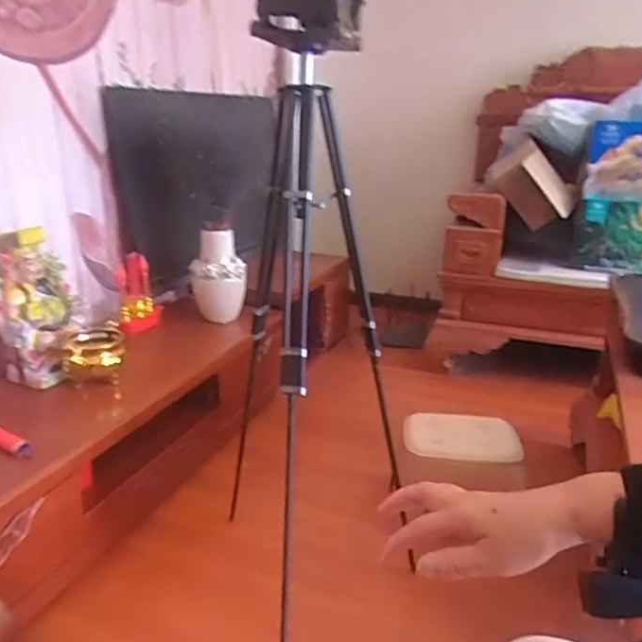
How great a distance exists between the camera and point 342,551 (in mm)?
1275

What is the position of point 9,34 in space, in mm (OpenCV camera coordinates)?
(-807, -742, 1519)

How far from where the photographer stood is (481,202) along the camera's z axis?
229.4 cm

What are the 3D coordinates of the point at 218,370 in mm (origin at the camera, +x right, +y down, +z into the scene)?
(-303, 146, 1723)

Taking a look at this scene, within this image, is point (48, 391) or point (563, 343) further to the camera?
point (563, 343)

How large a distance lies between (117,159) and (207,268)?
1.459 ft

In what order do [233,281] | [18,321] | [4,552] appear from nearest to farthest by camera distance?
1. [4,552]
2. [18,321]
3. [233,281]

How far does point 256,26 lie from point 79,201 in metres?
1.091

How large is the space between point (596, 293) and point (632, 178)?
1.493ft

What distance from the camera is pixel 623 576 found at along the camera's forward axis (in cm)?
38.2

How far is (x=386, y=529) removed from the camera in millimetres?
1380

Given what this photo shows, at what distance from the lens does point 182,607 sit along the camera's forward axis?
1191 millimetres

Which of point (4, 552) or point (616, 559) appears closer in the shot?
point (616, 559)

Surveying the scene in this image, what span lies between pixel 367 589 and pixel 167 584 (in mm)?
438

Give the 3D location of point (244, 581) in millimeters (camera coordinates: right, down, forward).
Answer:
(-164, 556, 1233)

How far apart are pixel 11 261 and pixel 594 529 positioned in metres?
1.414

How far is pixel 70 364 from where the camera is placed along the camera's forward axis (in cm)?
144.4

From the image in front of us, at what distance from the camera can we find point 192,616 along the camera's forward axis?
116.3 centimetres

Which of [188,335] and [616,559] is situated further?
[188,335]

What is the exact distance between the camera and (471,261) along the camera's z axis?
2.284 meters

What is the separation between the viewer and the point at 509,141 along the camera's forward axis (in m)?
2.660

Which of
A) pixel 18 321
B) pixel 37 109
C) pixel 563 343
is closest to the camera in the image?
pixel 18 321

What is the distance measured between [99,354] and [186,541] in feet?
1.633
